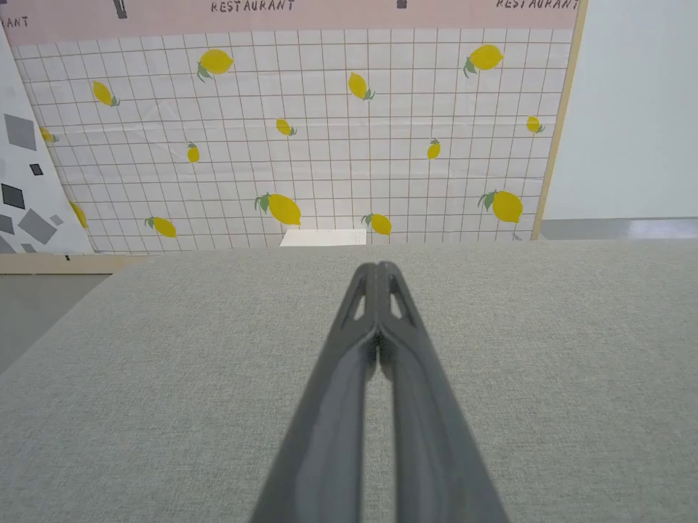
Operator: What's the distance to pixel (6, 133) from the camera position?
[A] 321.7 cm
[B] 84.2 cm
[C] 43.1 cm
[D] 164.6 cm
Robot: B
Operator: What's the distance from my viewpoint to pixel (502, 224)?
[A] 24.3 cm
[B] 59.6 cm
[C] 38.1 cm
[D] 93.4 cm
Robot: D
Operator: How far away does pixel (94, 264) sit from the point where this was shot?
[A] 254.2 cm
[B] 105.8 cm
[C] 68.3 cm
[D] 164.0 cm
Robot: B
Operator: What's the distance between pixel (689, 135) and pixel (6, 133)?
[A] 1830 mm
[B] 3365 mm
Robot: A
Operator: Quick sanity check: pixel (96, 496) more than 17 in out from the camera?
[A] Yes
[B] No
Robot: B
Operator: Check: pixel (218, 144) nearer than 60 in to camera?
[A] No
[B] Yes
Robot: B
